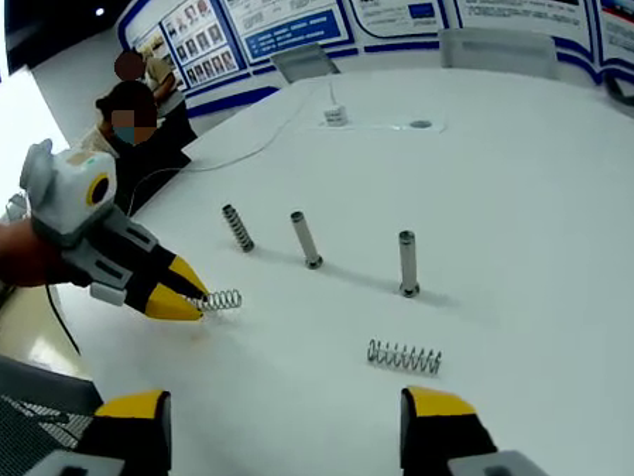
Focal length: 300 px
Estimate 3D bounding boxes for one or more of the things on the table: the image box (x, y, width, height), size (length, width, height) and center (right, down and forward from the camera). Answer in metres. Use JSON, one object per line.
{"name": "metal pin", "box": [398, 230, 21, 67], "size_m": [0.012, 0.010, 0.056], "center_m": [0.069, 0.020, 0.214]}

